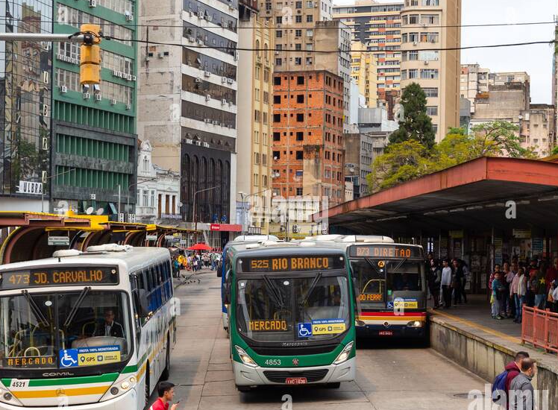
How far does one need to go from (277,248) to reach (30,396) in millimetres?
6789

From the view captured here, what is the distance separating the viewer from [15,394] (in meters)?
16.9

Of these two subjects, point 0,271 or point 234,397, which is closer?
point 0,271

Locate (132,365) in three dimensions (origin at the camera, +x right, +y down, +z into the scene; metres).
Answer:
(-2.42, 2.66, 17.37)

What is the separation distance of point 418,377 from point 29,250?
1516 cm

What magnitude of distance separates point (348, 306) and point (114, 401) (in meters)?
5.98

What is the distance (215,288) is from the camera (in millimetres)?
71061

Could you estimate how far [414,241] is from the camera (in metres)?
59.3

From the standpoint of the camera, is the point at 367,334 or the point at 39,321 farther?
the point at 367,334

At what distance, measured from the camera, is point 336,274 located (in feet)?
70.4

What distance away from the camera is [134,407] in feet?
56.8

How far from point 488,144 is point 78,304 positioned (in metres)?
64.7

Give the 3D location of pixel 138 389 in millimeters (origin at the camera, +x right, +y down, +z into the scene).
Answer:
(-2372, 3114, 17696)

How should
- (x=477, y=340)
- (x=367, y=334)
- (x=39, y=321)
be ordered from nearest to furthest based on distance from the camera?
(x=39, y=321) → (x=477, y=340) → (x=367, y=334)

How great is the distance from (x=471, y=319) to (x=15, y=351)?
17567 millimetres

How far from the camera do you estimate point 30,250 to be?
34.5 m

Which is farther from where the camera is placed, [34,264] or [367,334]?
[367,334]

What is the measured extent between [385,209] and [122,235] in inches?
449

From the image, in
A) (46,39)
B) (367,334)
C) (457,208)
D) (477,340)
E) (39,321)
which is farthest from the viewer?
(457,208)

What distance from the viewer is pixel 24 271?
17241 millimetres

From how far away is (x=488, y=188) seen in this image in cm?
2726

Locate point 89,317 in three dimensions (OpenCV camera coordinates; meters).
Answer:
(-3.12, 1.86, 17.28)

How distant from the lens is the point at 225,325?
118ft
